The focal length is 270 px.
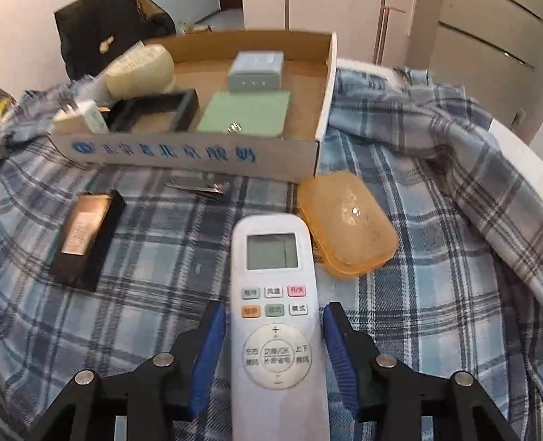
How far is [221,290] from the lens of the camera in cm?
14.0

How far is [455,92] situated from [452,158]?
0.354 feet

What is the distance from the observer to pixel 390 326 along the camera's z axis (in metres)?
0.12

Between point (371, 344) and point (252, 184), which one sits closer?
point (371, 344)

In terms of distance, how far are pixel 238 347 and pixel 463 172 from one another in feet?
0.57

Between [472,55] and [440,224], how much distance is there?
3.753ft

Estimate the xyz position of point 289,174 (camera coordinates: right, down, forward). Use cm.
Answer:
(1.1, -2.9, 17.0)

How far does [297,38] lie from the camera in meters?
0.24

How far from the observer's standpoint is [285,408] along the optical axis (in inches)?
3.46

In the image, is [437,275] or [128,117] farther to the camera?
[128,117]

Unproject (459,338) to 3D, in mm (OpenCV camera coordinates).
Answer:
(105, 63, 114)

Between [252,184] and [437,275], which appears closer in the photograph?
[437,275]

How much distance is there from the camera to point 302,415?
0.09 meters

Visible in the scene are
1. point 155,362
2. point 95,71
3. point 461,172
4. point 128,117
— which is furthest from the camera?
point 95,71

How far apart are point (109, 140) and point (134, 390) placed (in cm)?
17.6

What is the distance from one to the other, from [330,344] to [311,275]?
0.04 m

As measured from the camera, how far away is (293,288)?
11.9 centimetres

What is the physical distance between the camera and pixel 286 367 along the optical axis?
0.320 feet

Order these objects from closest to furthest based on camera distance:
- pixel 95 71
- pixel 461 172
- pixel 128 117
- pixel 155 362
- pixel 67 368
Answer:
pixel 155 362 → pixel 67 368 → pixel 461 172 → pixel 128 117 → pixel 95 71

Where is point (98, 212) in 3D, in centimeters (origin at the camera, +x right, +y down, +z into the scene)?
(-11.2, -0.7, 15.2)

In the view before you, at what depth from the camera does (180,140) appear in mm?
161

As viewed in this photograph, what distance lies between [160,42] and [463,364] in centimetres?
41.8

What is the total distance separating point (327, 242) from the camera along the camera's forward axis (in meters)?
0.14
